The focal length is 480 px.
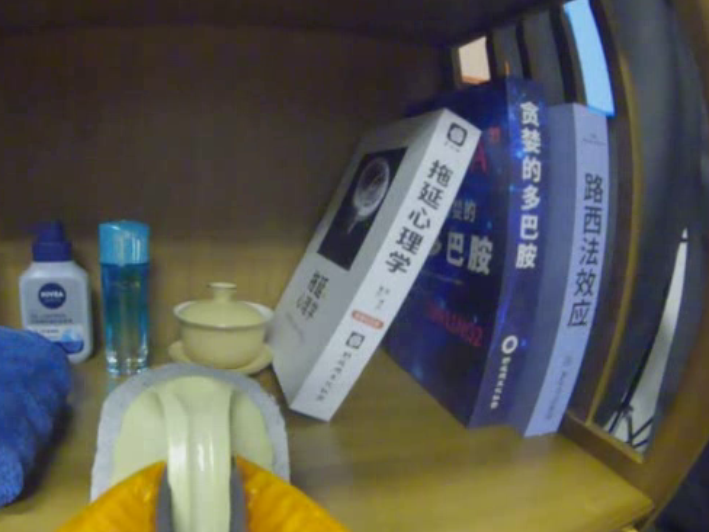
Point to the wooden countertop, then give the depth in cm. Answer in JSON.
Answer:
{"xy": [423, 483], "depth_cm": 24.5}

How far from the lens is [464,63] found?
44.8cm

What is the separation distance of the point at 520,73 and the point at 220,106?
0.903 feet

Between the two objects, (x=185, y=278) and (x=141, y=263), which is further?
(x=185, y=278)

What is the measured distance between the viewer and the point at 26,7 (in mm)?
273

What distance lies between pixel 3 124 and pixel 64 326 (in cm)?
23.6

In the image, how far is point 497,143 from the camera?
29.6 cm

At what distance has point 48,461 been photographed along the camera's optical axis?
0.200 metres

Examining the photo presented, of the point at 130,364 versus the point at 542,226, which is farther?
the point at 130,364

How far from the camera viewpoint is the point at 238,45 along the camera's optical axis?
40.3 centimetres

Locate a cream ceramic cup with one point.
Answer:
(193, 425)

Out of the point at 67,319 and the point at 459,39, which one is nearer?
the point at 67,319

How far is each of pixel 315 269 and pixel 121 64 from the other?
0.930 ft

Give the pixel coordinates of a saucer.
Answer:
(254,364)

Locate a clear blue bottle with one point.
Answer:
(124,294)

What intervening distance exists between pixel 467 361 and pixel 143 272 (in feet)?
0.819

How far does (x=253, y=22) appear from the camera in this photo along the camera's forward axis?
39.4cm

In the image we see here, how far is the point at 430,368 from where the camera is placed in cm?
37.7

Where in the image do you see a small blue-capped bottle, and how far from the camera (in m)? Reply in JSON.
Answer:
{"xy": [55, 294], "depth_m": 0.316}

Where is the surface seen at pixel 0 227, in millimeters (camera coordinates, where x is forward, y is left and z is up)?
(354, 325, 46)

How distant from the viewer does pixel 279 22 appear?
399mm

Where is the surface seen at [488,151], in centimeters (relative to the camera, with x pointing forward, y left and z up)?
(30.6, -9.5, 8.6)
